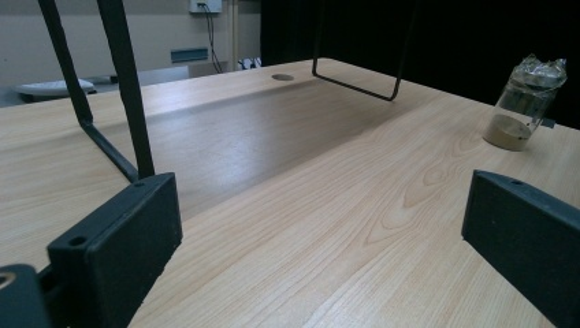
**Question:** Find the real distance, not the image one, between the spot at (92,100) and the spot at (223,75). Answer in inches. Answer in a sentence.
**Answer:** Between the spot at (92,100) and the spot at (223,75), the distance is 11.8 in.

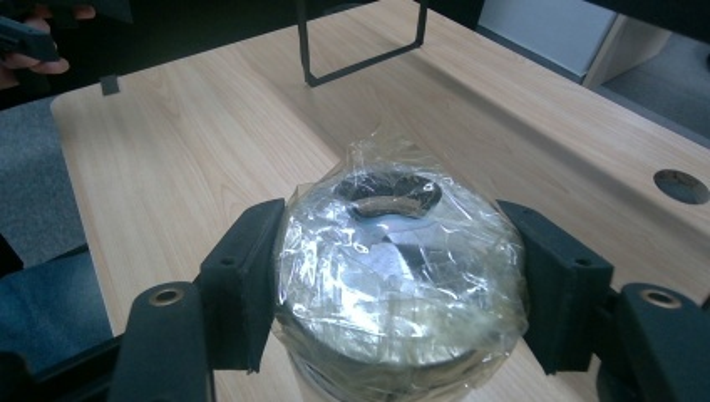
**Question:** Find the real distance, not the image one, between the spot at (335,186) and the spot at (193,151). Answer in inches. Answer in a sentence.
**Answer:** Between the spot at (335,186) and the spot at (193,151), the distance is 18.9 in.

